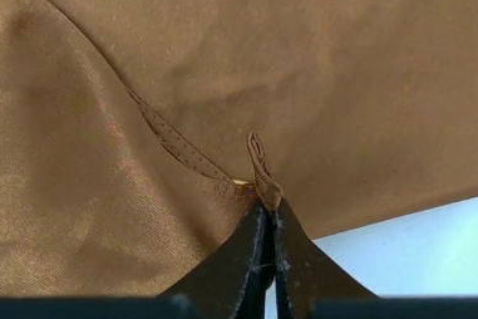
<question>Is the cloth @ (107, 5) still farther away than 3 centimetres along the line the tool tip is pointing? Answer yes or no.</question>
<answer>Yes</answer>
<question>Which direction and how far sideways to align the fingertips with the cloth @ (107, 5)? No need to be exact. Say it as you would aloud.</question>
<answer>Left by six centimetres</answer>
